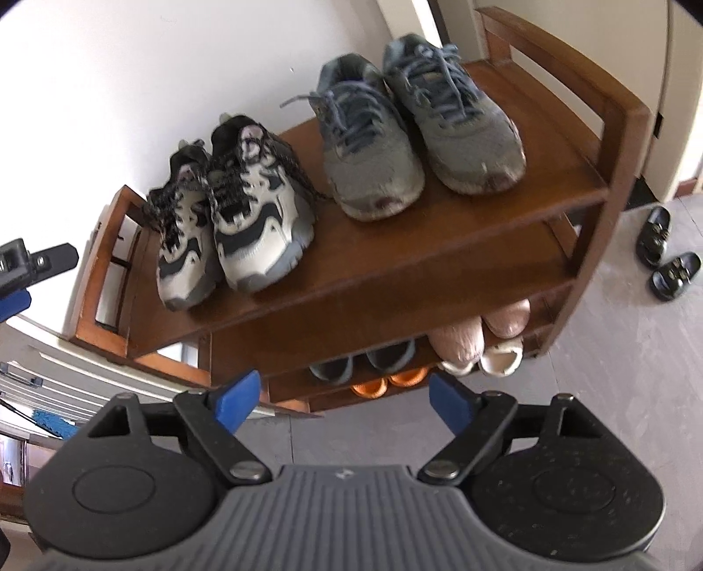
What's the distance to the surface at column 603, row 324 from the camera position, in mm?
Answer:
789 millimetres
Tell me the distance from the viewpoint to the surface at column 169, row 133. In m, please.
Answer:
0.499 metres
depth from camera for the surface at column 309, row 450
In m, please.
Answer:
0.968 metres
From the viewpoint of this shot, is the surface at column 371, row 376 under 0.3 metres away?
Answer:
No
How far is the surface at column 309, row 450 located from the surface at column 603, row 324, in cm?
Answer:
101.3 centimetres
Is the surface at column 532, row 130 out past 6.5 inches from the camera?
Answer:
Yes
